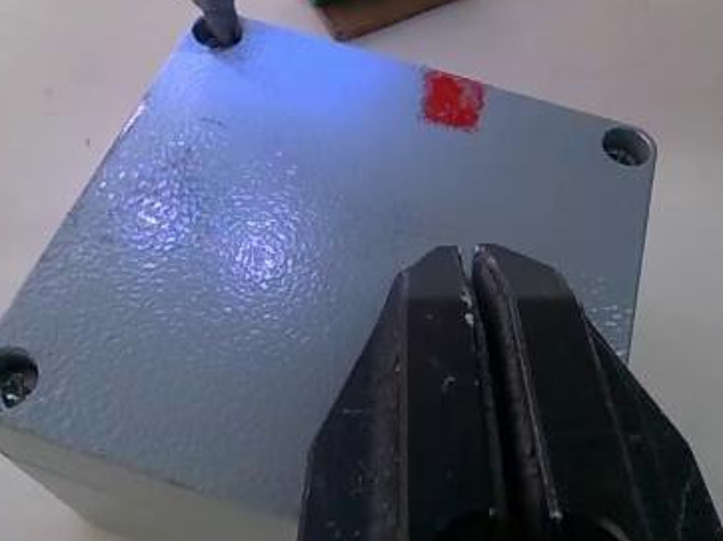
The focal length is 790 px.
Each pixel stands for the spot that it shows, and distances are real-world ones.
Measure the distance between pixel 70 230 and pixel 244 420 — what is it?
36 mm

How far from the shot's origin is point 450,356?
75 mm

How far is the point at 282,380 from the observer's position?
0.099 m

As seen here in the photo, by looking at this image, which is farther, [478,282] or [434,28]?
[434,28]

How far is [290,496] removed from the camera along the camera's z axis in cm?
9.2

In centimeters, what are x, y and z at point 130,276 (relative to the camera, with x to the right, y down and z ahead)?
(-3.0, 0.1, 10.4)

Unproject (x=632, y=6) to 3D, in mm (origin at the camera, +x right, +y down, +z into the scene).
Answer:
(76, -74, 213)

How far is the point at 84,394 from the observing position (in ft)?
0.315

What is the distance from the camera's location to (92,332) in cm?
10.0

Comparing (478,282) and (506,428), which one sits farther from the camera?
(478,282)

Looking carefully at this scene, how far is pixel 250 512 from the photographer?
92 millimetres

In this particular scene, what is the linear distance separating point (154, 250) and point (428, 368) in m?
0.048

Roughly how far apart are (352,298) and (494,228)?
23 millimetres

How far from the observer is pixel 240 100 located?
0.119 m

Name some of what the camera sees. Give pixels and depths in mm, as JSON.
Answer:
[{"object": "grey lid", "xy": [294, 232], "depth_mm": 109}]

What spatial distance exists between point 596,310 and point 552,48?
11.9 cm

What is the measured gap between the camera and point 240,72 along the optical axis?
0.397 ft

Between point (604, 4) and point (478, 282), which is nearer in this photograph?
point (478, 282)
